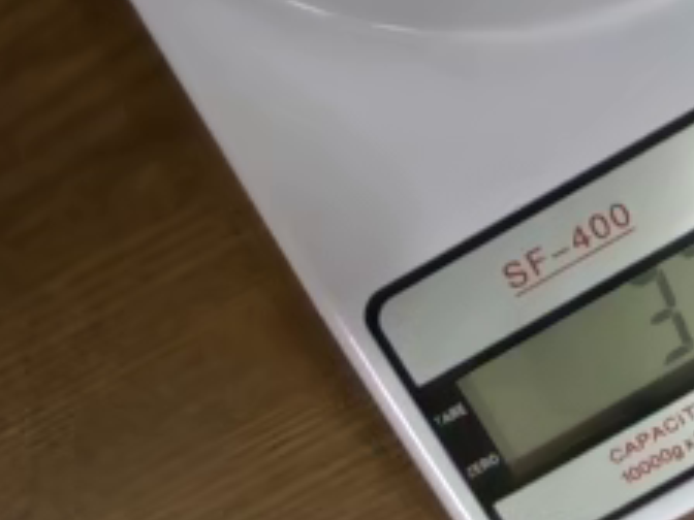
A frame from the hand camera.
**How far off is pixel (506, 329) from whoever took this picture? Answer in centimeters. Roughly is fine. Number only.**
16

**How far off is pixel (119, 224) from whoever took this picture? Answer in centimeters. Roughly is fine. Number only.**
19

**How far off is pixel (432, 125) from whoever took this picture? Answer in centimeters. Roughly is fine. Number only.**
16

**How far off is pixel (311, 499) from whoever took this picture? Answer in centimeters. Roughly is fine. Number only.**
19

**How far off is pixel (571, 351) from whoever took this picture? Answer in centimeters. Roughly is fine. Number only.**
16

